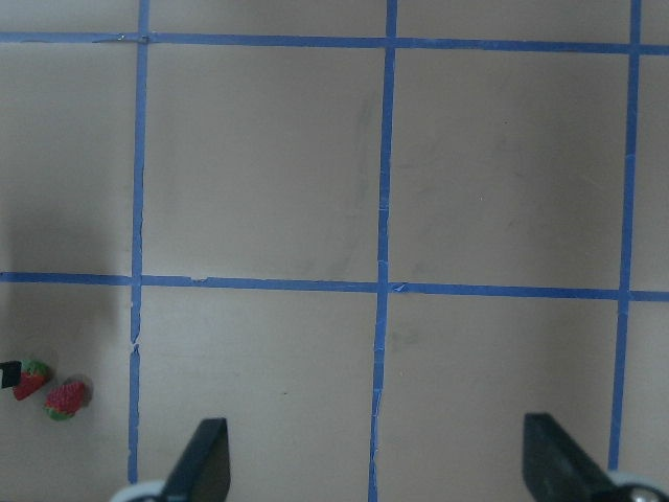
In the gripper's forward direction, the gap from the tips to the small red strawberry near (36, 373) measures 29.7 centimetres.
To reach the small red strawberry near (36, 373), the hand has to go left.
